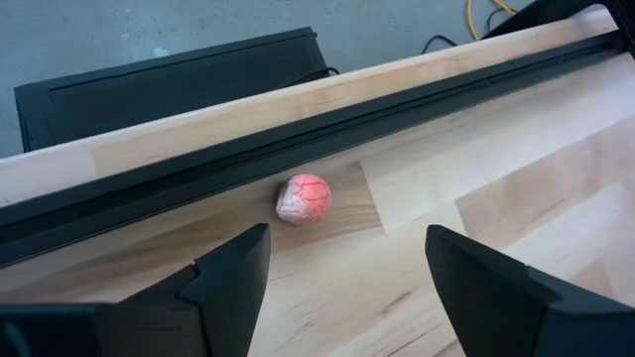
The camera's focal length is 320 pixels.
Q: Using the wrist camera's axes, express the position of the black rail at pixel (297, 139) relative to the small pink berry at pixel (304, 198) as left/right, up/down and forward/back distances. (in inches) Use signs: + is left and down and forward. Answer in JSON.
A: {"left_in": 0.1, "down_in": -1.1, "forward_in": 0.2}
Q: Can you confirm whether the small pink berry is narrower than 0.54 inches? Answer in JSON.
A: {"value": false}
